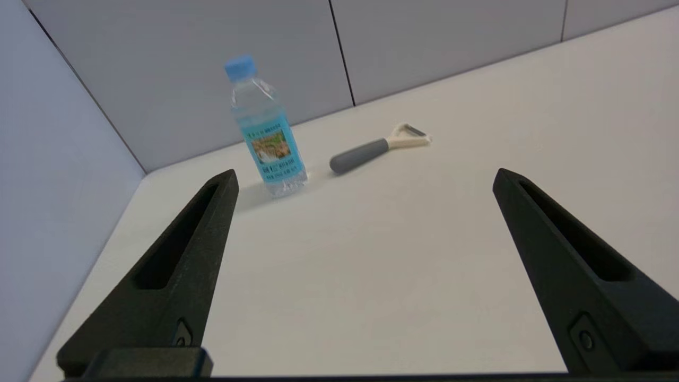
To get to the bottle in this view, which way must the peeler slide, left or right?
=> left
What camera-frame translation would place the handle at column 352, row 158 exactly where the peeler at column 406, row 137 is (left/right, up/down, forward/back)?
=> 79 mm right / 35 mm up / 37 mm forward
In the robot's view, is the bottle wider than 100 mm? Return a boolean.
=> false
